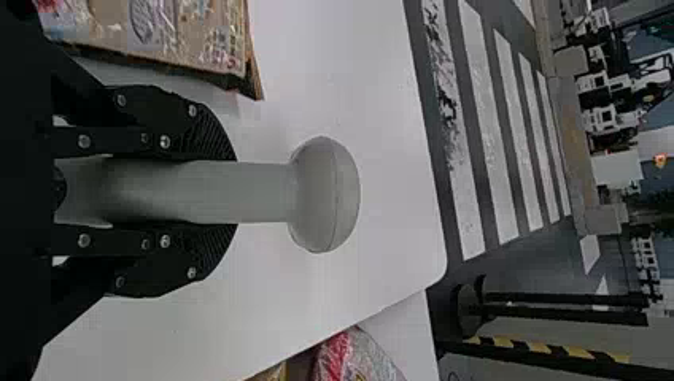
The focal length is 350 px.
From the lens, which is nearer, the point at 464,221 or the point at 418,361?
the point at 418,361

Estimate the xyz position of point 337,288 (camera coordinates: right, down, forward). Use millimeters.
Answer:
(-5, 108, 375)

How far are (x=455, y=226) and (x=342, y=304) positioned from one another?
2.079 m

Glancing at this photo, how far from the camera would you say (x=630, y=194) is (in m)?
11.724

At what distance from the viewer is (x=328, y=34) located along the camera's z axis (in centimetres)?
43.5

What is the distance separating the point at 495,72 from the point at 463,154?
1.517 meters

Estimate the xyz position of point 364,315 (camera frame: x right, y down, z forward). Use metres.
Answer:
(0.026, 0.146, 0.399)

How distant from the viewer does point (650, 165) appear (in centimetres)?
1146.3

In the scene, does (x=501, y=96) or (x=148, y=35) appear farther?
(x=501, y=96)

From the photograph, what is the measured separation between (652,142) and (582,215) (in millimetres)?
9098

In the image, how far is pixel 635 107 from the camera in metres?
7.700

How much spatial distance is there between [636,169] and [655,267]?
22.164ft

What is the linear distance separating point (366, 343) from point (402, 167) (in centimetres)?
24.6

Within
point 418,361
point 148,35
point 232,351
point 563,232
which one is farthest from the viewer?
point 563,232

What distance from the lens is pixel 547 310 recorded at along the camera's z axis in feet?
6.081

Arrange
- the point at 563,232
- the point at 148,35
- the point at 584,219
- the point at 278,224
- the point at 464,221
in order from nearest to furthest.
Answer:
the point at 148,35 → the point at 278,224 → the point at 464,221 → the point at 563,232 → the point at 584,219

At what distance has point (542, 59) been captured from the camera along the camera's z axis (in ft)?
18.144

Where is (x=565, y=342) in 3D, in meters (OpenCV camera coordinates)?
(1.298, 0.895, 1.994)

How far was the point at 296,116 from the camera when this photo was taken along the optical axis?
37.2 cm

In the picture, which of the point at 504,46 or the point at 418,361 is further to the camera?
the point at 504,46

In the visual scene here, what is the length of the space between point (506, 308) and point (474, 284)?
0.391 meters

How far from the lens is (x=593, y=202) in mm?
6301

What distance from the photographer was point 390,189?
0.476 meters
